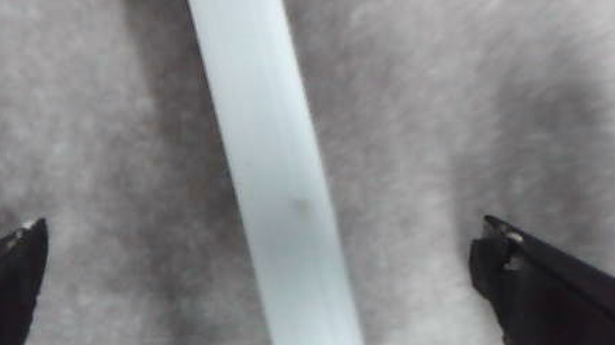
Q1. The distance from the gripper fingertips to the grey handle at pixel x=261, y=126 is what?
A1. It measures 24 millimeters.

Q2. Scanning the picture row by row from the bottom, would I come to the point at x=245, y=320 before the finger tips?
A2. Yes.

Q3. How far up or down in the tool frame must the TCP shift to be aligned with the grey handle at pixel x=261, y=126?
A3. It's 23 millimeters up.

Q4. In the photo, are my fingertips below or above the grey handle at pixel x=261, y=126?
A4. The fingertips appear below the grey handle at pixel x=261, y=126 in the photo.

